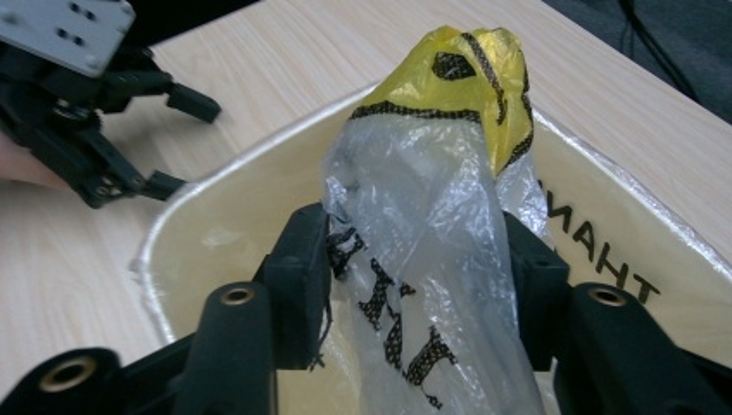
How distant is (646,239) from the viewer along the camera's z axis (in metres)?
0.14

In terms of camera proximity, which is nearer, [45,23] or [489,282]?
[489,282]

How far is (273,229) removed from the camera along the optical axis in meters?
0.17

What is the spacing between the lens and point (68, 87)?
0.719 ft

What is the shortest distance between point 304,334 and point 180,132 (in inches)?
12.23

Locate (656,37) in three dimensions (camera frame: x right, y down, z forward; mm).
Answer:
(948, -552, 1211)

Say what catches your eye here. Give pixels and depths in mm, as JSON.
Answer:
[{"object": "plastic bag", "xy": [432, 251], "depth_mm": 77}, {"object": "tub", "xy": [214, 215], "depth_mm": 147}]

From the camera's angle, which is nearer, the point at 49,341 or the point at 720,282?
the point at 720,282

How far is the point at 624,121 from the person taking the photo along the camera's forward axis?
337 millimetres

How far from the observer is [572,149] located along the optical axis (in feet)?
0.49

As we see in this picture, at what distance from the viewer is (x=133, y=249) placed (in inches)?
10.96

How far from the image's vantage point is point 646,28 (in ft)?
4.03

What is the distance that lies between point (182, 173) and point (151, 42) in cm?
22.5

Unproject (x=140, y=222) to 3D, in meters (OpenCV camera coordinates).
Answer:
(-0.174, 0.012, 0.289)

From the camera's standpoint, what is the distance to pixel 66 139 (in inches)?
9.22

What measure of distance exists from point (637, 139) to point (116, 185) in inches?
16.40

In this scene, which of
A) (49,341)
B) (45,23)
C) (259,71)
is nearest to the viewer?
(45,23)

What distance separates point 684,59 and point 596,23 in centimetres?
28.3
